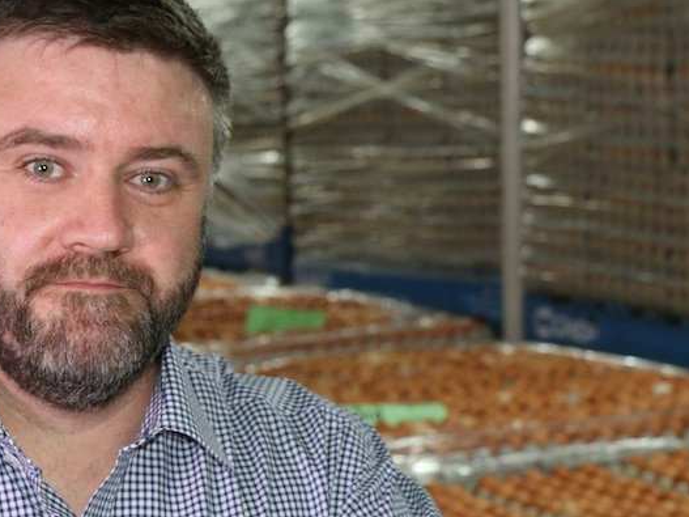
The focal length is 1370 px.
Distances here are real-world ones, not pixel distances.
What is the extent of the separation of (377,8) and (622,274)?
5.41 feet

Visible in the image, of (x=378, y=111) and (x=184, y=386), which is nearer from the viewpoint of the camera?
(x=184, y=386)

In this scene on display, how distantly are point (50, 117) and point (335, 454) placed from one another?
1.89 feet

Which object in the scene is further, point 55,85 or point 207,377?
point 207,377

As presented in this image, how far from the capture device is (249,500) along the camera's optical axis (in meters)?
1.69

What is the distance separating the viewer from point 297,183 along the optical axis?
607 cm

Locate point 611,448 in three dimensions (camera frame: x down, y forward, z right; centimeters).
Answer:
(48, 350, 67)

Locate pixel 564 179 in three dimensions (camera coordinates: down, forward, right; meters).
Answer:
(-0.26, 4.64, 0.73)

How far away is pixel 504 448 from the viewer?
138 inches

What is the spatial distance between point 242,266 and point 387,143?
1.41 metres

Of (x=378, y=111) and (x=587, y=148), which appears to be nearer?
(x=587, y=148)

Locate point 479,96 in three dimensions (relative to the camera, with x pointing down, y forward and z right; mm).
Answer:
(-596, 5071, 494)

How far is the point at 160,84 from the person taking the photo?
1578 mm

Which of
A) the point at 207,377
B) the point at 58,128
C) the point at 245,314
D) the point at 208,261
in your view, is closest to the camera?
the point at 58,128

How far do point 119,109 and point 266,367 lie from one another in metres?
2.98

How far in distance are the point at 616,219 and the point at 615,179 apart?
126 mm

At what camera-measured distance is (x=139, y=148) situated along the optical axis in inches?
61.0

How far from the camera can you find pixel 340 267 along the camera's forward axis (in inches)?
234

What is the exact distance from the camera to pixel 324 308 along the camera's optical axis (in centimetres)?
546

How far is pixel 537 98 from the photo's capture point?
4715 mm

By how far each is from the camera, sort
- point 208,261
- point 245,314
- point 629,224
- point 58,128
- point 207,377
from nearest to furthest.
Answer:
1. point 58,128
2. point 207,377
3. point 629,224
4. point 245,314
5. point 208,261

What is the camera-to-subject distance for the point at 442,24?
5.15 meters

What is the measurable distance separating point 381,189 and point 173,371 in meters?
3.91
